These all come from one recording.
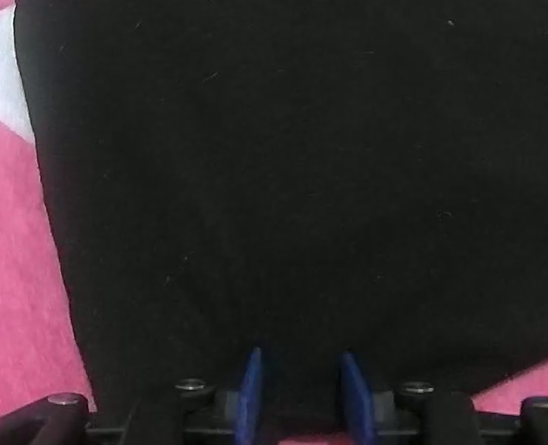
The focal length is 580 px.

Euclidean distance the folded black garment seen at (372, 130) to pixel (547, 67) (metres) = 0.11
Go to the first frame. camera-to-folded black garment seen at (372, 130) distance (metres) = 0.21
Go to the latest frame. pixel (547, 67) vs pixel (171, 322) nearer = pixel (171, 322)
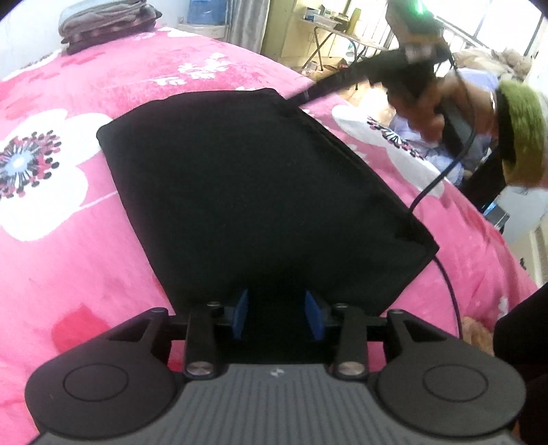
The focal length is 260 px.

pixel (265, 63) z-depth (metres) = 0.39
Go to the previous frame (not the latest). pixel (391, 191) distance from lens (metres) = 0.20
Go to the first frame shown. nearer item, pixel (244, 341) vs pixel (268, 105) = pixel (244, 341)
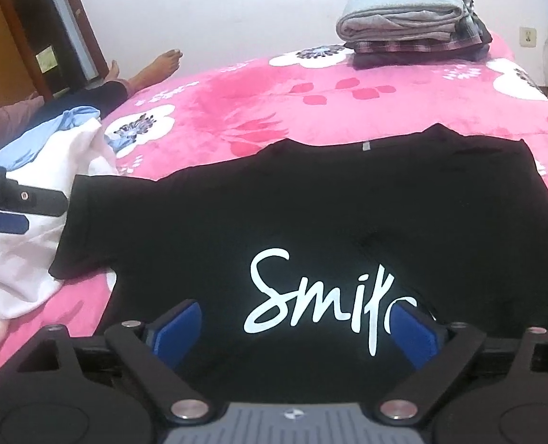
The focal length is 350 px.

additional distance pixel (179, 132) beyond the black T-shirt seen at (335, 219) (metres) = 0.29
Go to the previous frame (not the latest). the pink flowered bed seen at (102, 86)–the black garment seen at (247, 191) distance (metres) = 0.31
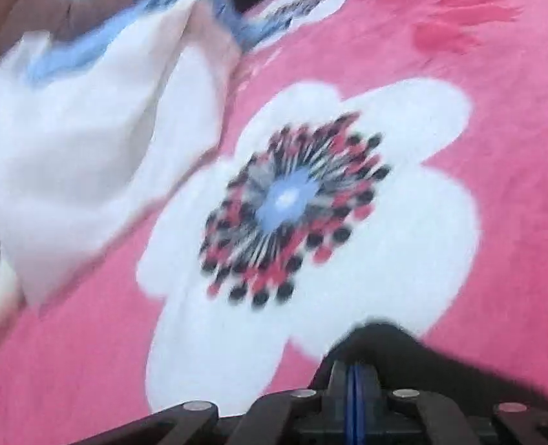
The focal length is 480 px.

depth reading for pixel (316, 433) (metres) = 0.09
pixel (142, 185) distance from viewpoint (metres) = 0.38
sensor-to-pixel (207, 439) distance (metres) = 0.08
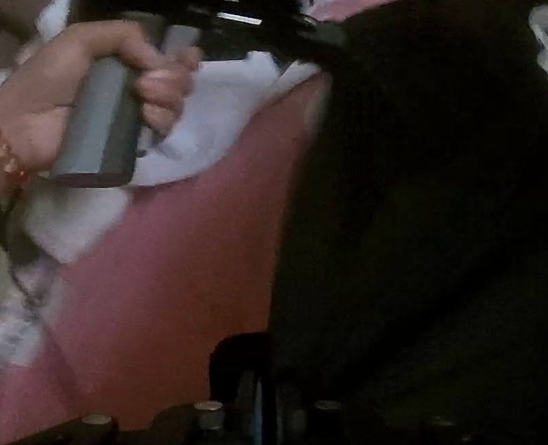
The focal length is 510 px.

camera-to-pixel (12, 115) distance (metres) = 0.27
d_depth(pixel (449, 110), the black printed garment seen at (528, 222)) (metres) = 0.09
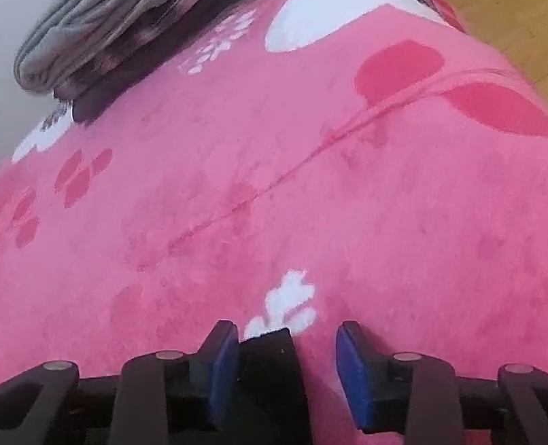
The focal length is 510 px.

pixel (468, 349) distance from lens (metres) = 0.13
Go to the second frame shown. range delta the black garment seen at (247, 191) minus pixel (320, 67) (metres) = -1.70
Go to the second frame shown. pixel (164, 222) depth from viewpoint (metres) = 0.17
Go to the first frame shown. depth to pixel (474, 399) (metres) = 0.16
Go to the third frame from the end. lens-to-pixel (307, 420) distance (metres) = 0.09
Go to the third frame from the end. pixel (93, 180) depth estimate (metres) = 0.37
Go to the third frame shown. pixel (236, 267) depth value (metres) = 0.32
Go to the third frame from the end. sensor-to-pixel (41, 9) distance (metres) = 0.63
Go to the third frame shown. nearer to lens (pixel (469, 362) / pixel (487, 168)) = pixel (469, 362)
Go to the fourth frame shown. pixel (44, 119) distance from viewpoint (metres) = 0.38
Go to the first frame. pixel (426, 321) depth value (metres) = 0.17
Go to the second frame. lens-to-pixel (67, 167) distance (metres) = 0.18
